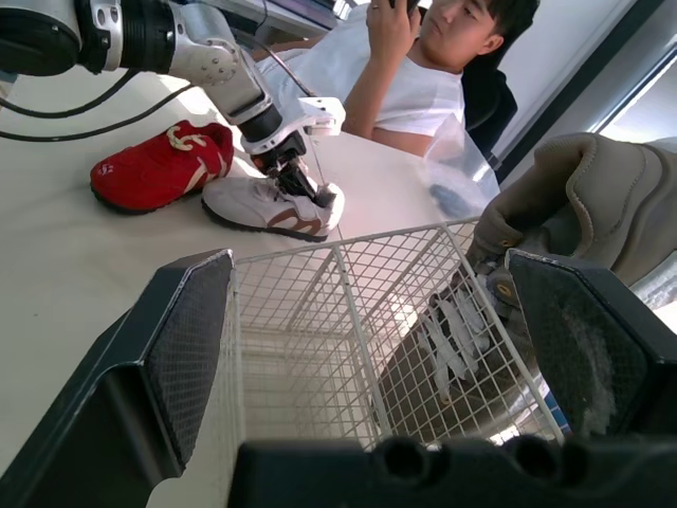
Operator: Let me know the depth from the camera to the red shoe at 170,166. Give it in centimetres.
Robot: approx. 40.9 cm
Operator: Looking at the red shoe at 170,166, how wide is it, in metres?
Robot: approx. 0.067 m
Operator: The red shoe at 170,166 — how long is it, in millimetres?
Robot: approx. 156 mm
